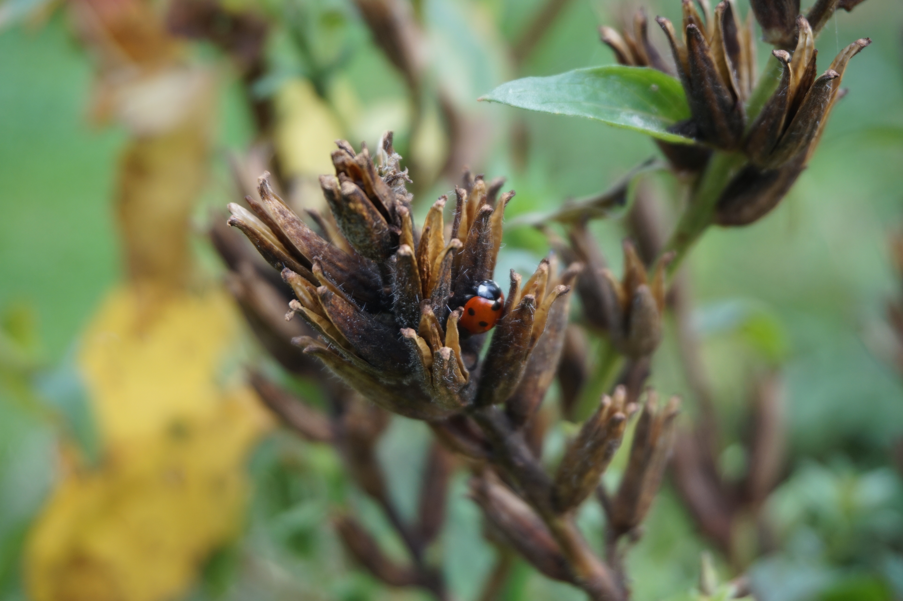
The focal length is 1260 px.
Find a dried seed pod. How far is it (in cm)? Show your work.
Location: (403, 287)
Edge pixels: (262, 179), (541, 377)
Span in the image = √((541 - 262)² + (377 - 179)²) = 342 px
Actual span ≈ 4.1 cm
Depth = focal length × actual span / span in the image = 1260 × 4.1 / 342 = 15.1 cm
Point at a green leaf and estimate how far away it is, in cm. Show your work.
Location: (604, 98)
Edge pixels: (481, 98), (689, 108)
Span in the image = √((689 - 481)² + (108 - 98)²) = 208 px
Actual span ≈ 2.7 cm
Depth = focal length × actual span / span in the image = 1260 × 2.7 / 208 = 16.4 cm
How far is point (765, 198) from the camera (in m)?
0.170
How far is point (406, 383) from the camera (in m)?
0.154
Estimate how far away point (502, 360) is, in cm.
15.6
